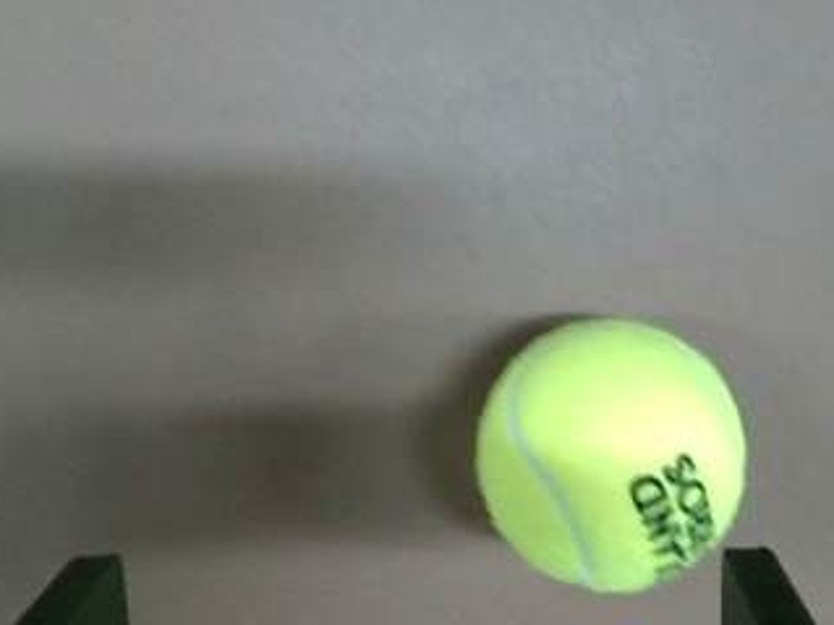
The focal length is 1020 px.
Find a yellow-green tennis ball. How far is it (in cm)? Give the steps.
Pixel: (610, 448)
Edges: (610, 320), (610, 589)
Apparent span = 589 - 320 = 269 px
Physical span: about 6.4 cm
Distance = focal length * physical span / apparent span = 1020 * 6.4 / 269 = 24.3 cm
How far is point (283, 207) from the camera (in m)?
0.277
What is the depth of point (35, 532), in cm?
27.2
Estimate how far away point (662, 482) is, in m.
0.230
